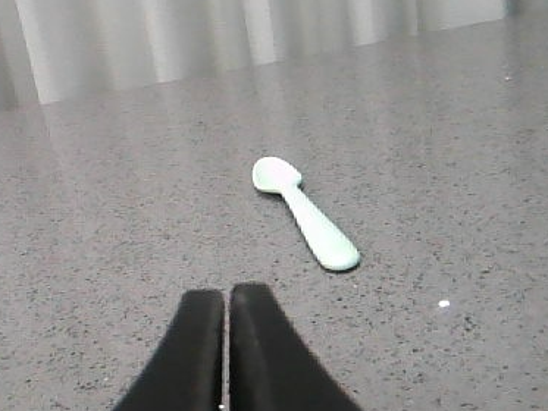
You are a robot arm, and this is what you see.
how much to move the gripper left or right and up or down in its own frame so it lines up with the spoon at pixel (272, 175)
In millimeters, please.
43 right; 130 down
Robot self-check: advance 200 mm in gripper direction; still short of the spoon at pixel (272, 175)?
Yes
